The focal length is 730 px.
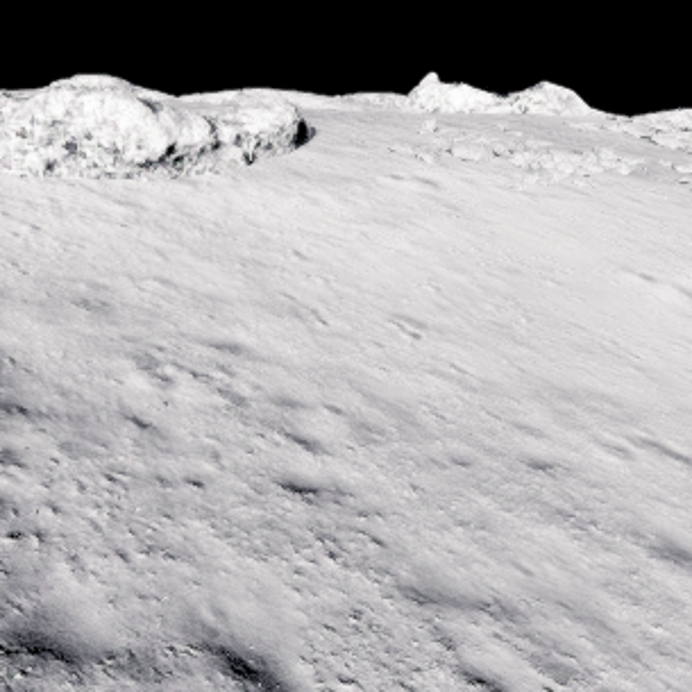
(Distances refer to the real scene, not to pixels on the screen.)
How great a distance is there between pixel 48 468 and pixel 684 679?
7.29m

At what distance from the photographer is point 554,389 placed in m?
14.3

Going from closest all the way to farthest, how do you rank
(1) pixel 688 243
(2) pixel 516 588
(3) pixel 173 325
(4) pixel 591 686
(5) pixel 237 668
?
(5) pixel 237 668
(4) pixel 591 686
(2) pixel 516 588
(3) pixel 173 325
(1) pixel 688 243

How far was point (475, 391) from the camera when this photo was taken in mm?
13485

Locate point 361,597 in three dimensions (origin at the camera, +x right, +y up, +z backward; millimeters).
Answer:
(138, -2607, -7883)

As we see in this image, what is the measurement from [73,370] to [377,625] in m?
6.05

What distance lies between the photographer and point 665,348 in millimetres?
16982

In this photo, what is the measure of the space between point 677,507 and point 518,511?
2848mm

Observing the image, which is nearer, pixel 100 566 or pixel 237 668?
pixel 237 668

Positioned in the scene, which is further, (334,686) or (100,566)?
(100,566)

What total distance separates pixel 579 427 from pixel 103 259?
10.3m

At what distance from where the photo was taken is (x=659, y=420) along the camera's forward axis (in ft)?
46.0

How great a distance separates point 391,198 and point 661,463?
42.5ft

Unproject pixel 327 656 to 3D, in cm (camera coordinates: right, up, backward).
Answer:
(-19, -285, -698)

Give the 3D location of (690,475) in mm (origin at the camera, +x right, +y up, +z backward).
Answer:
(5573, -2044, -12465)

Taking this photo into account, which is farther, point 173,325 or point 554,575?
point 173,325

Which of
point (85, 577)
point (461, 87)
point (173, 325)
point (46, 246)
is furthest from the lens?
point (461, 87)

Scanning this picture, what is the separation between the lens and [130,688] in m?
6.02

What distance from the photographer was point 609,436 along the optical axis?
13.0 metres

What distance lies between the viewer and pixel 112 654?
6275 millimetres

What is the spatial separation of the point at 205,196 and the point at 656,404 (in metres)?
13.3

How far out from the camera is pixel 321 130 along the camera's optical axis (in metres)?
29.1

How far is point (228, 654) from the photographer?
21.7ft
